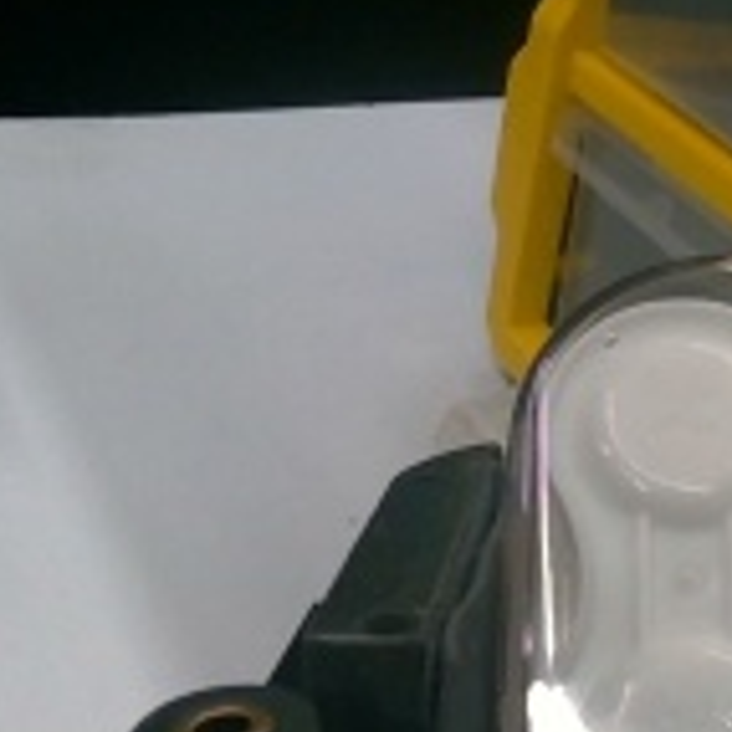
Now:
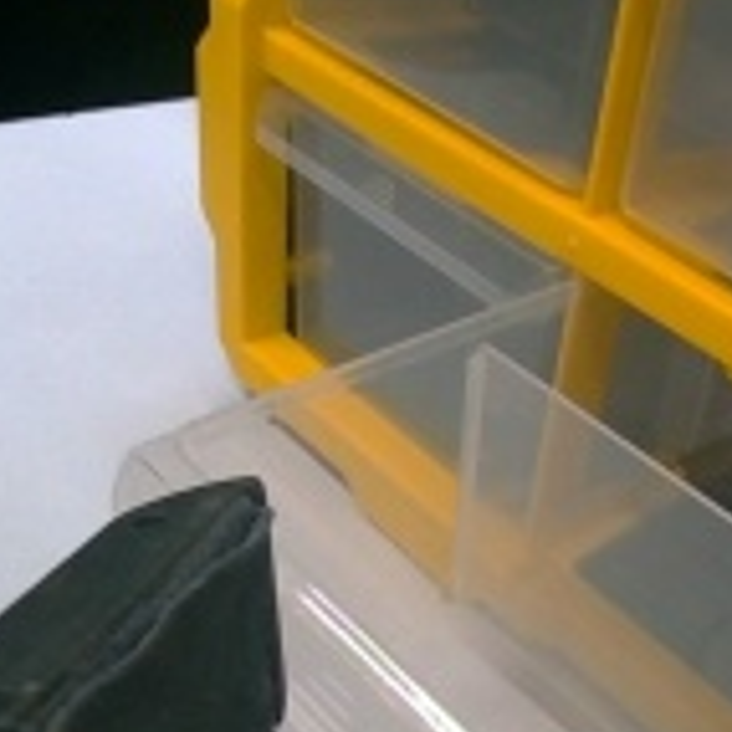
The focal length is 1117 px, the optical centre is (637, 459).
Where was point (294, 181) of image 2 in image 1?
[577, 189]
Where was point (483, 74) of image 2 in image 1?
out of view
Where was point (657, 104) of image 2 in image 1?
out of view
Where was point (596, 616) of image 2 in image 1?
out of view
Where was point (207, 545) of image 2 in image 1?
on the gripper
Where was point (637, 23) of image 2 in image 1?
out of view
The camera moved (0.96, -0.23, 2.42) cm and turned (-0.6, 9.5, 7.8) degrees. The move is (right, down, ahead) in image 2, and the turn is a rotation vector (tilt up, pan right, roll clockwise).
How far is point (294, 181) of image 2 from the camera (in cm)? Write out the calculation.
Match in image 1: (577, 189)
Lens distortion: small
With the camera's turn undone = (577, 189) rotated by (0.6, -9.5, -7.8) degrees = (350, 193)
Shift in x = 350 - 294 = 56 px
Pixels from centre = 350 - 637 = -287 px
Depth = (focal length * move right - pixels from centre * move ahead) / shift = (1117 * 0.96 - (-287) * 2.42) / 56 = (1072.32 - (-694.54)) / 56 = 1766.86 / 56 = 31.6 cm
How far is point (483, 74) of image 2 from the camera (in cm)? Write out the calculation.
Match in image 1: out of view, so can't triangulate
Depth: about 24.8 cm
